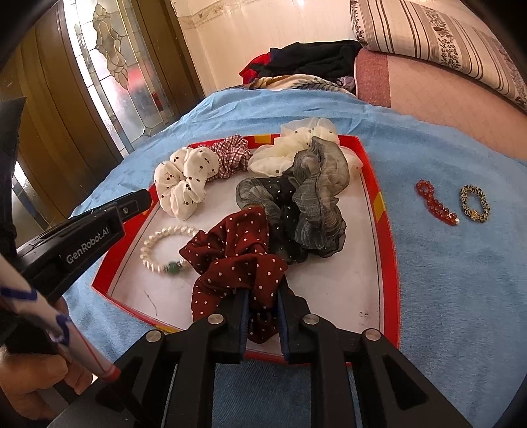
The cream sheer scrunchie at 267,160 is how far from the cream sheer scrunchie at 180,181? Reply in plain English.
Somewhere around 4.2 in.
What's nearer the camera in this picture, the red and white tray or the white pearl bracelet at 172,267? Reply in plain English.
Going with the red and white tray.
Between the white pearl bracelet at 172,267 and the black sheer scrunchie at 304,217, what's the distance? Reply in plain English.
Straight line: 4.8 in.
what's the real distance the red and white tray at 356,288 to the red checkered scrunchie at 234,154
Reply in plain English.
My estimate is 7.8 in.
